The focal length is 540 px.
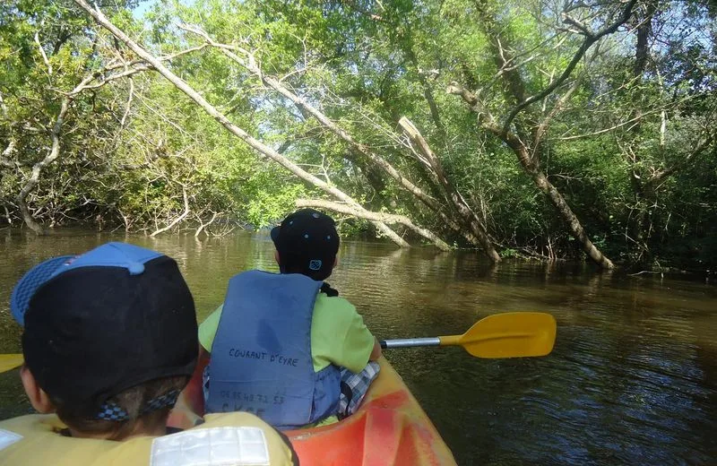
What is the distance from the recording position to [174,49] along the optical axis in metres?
12.7

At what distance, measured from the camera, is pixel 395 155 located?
14.0 m

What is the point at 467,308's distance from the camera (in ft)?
20.9

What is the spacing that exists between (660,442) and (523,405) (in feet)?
2.59

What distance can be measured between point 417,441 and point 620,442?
1.88 m

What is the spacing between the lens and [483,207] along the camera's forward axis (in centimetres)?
1298

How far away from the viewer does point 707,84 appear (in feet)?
28.9

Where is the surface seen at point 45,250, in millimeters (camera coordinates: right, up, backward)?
(-5392, -301, -9336)

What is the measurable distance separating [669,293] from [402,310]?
466cm

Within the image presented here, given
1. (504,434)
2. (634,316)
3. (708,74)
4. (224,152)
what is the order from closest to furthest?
(504,434)
(634,316)
(708,74)
(224,152)

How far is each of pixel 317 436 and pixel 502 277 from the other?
8168mm

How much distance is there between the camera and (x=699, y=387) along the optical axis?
3957mm

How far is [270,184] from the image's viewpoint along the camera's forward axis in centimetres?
1413

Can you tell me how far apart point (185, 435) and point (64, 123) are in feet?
46.5

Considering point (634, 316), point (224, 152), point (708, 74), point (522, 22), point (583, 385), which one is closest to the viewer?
point (583, 385)

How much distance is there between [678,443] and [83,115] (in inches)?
541

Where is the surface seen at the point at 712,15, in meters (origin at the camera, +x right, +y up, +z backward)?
(5.66, 3.47, -8.66)

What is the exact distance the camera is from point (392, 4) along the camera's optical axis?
36.0 feet

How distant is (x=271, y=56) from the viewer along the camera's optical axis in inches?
444

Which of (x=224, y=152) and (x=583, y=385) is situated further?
(x=224, y=152)

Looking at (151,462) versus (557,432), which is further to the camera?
(557,432)

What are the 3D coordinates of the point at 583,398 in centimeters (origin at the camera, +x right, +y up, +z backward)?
(153, -112, -369)

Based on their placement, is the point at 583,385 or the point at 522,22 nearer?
the point at 583,385
